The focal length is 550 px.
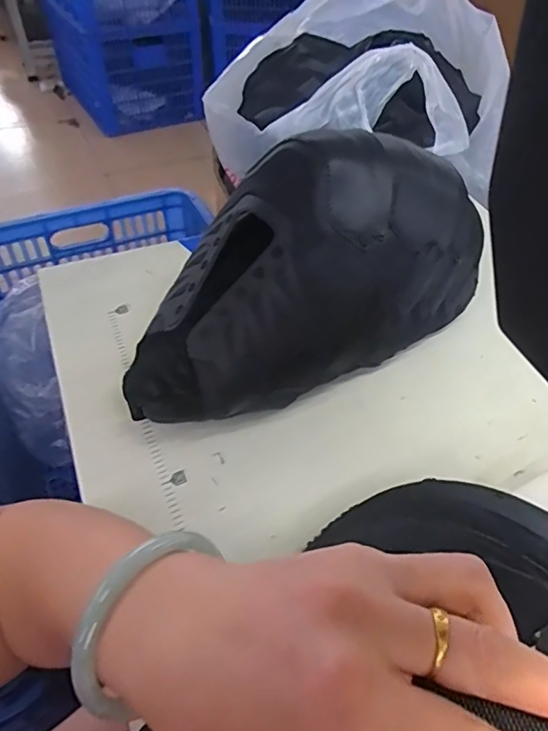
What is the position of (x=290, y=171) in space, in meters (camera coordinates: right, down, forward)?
(0.013, -0.143, 0.391)

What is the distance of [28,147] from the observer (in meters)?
2.161

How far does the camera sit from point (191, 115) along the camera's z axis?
229.9 centimetres

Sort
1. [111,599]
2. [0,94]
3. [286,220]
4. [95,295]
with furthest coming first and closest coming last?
1. [0,94]
2. [95,295]
3. [286,220]
4. [111,599]

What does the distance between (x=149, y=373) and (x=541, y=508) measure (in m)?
0.311

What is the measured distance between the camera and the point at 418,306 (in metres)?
0.451

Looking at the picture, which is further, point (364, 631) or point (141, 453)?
point (141, 453)

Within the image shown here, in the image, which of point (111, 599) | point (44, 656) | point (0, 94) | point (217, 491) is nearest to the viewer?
point (111, 599)

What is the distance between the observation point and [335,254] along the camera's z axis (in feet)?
1.259

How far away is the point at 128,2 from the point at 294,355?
2016mm

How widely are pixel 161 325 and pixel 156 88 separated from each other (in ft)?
6.958

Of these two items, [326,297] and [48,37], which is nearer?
[326,297]

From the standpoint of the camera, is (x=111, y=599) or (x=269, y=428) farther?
(x=269, y=428)

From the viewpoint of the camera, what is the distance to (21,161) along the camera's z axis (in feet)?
6.991

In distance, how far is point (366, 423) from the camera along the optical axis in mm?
467

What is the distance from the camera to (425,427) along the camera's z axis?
1.529 feet

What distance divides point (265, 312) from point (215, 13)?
6.866 ft

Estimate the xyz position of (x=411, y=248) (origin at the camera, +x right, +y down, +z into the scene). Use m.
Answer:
(0.108, -0.092, 0.412)

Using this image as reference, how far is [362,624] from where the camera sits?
0.527 feet

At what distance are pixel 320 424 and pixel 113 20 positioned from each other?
2081 millimetres

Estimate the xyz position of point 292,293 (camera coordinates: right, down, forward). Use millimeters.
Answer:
(15, -53, 396)

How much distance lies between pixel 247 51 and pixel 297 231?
0.511 metres

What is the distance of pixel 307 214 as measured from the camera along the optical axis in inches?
14.86
